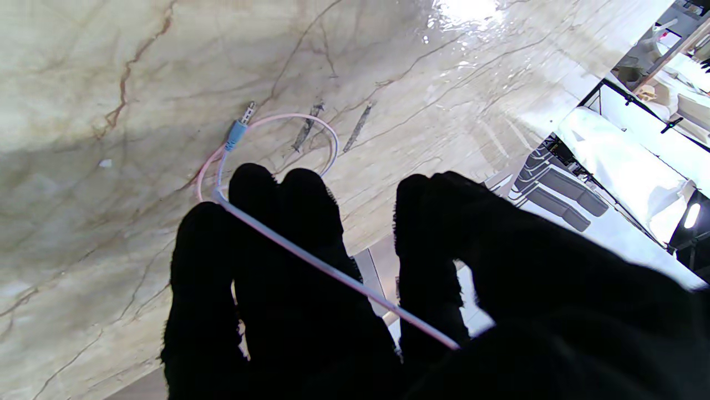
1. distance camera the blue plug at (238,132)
about 17.5 cm
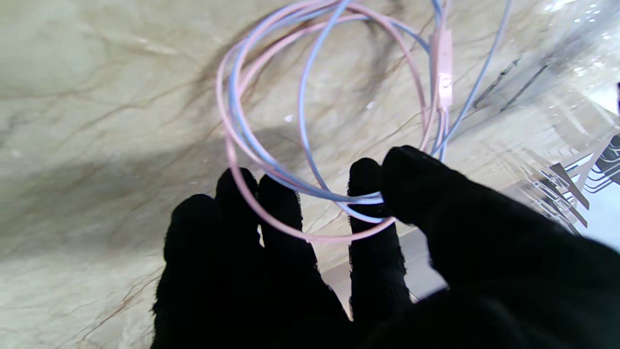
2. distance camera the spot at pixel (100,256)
about 15.0 cm
